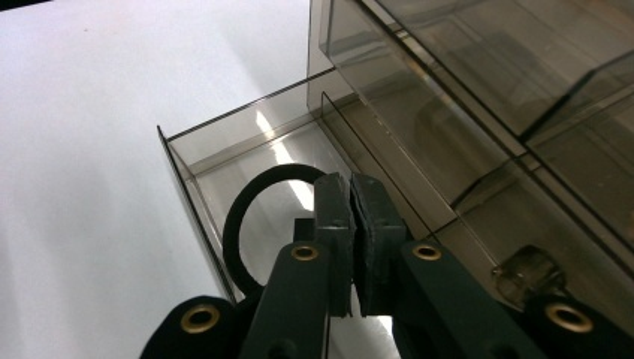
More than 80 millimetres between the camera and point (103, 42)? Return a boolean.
True
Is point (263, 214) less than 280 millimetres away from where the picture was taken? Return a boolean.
True
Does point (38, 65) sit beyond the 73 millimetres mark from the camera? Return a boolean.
True
